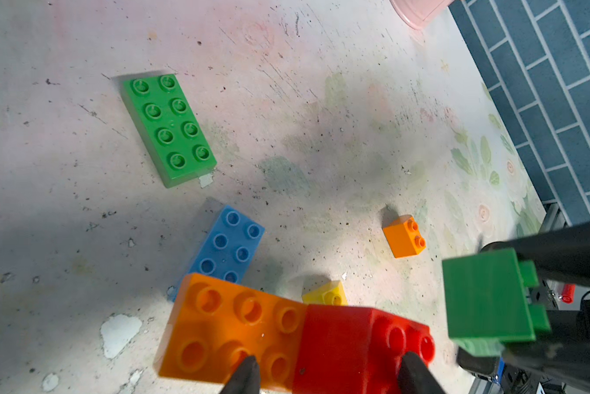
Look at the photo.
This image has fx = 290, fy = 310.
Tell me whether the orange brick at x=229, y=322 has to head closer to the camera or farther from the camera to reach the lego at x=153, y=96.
Farther.
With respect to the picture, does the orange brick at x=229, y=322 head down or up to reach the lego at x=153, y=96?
Up.
